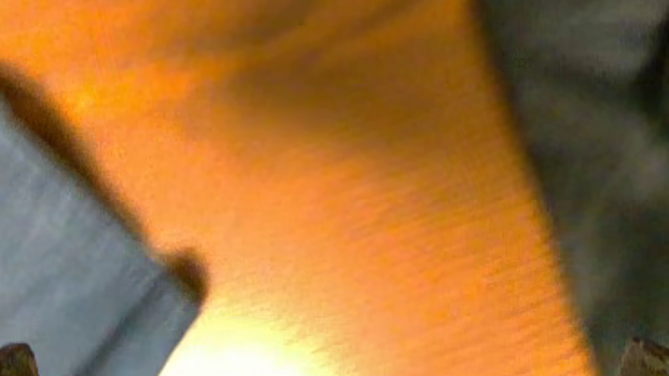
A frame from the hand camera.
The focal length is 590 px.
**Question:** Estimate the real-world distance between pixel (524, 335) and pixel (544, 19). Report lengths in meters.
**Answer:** 0.117 metres

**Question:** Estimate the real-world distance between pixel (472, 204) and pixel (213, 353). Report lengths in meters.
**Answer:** 0.112 metres

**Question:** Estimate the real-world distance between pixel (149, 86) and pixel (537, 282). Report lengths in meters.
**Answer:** 0.164 metres

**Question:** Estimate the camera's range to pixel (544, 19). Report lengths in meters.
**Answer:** 0.212 metres

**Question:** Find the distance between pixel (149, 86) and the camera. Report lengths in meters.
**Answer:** 0.220 metres

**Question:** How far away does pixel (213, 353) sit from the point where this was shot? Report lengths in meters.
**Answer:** 0.219 metres

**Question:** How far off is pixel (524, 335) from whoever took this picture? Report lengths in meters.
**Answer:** 0.225 metres

